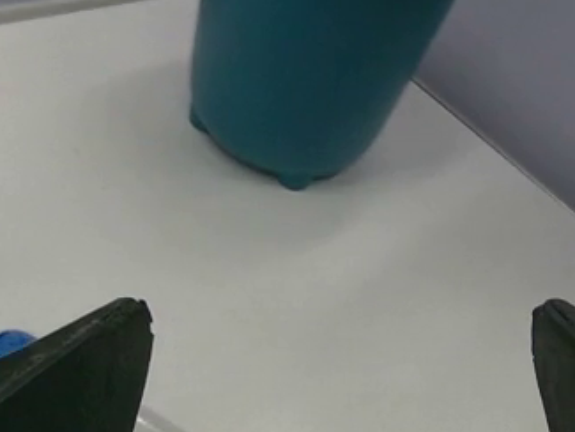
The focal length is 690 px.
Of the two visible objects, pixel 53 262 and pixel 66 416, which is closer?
pixel 66 416

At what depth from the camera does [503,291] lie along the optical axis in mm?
685

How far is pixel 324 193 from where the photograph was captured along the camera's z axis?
71.2 cm

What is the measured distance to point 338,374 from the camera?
56.4 centimetres

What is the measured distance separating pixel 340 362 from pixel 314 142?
8.10 inches

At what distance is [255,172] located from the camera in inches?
27.68

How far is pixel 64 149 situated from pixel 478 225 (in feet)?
1.399

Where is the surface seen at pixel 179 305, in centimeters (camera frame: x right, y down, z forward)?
(-8.5, 7.2, 56.9)

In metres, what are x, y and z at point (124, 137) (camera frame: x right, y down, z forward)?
(-0.153, -0.075, 0.684)

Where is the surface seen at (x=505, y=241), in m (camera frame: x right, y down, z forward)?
(0.239, 0.028, 0.740)

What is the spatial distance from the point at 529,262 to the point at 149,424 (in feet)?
1.445

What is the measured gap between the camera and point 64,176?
0.629 m

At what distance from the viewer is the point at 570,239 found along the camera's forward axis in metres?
0.776

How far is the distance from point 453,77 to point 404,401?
519mm

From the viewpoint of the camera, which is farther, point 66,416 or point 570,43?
point 570,43

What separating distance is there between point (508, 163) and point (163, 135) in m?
0.424

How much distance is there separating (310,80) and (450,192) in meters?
0.258

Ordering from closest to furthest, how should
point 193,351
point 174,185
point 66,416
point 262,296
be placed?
point 66,416 < point 193,351 < point 262,296 < point 174,185

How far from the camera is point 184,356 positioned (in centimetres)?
53.9

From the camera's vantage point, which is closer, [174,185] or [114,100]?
[174,185]

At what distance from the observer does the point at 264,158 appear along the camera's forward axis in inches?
26.41

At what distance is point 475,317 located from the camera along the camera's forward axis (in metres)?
0.650

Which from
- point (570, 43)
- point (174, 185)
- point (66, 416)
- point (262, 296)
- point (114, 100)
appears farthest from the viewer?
point (570, 43)
